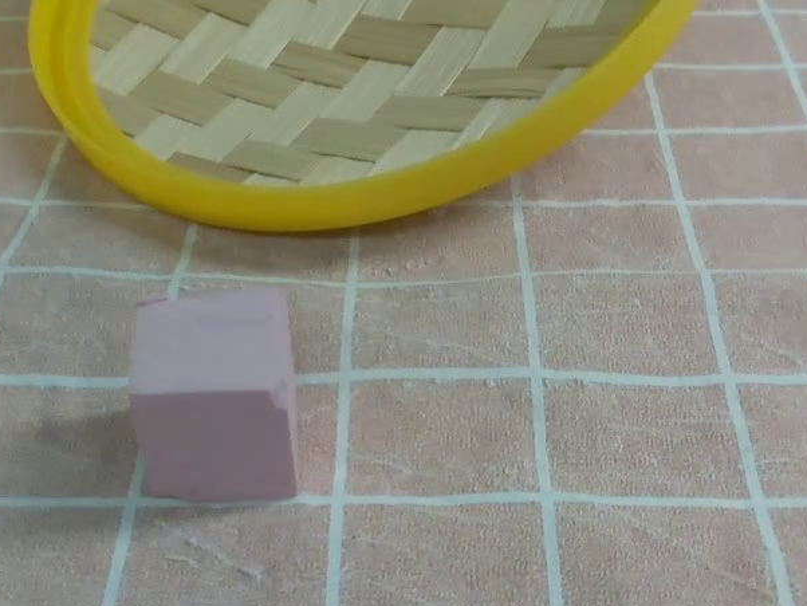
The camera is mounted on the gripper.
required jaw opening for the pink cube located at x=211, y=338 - 3.5 centimetres
